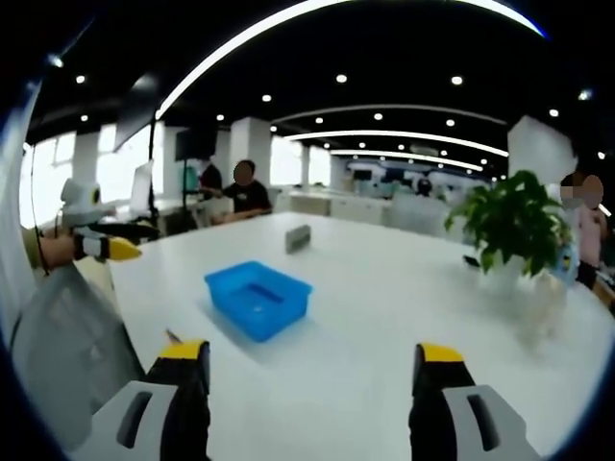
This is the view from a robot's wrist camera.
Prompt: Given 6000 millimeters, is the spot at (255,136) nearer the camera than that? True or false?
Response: true

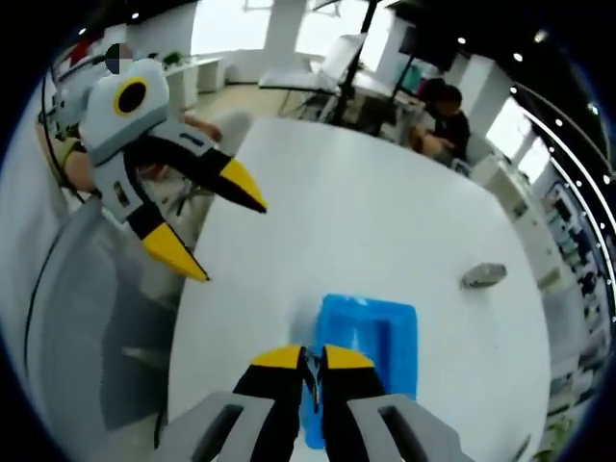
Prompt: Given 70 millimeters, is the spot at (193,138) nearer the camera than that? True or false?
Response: false

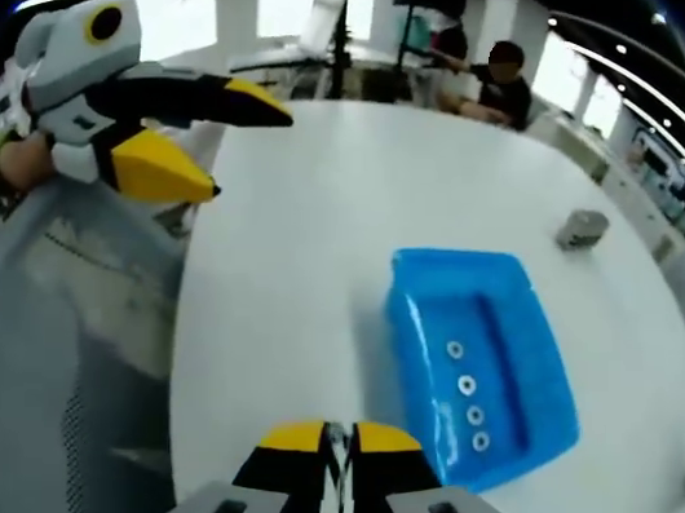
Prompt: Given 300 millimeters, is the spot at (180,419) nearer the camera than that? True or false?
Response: true

